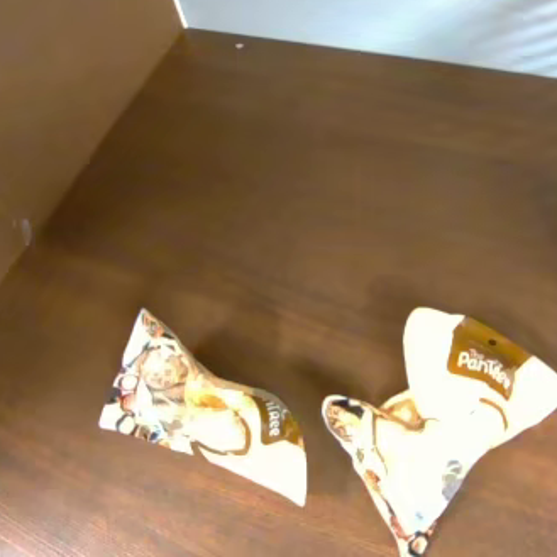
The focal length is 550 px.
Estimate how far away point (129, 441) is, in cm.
53.2
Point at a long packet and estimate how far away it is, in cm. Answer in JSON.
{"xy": [202, 415], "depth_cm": 48.6}
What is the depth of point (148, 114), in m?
0.78
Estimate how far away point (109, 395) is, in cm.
56.0
